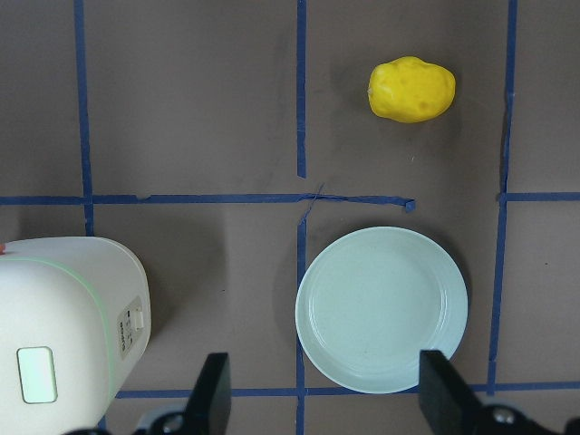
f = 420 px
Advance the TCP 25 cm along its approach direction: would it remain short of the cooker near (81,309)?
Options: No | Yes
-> No
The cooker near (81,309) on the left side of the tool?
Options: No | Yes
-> Yes
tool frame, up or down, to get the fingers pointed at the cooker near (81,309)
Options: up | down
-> down
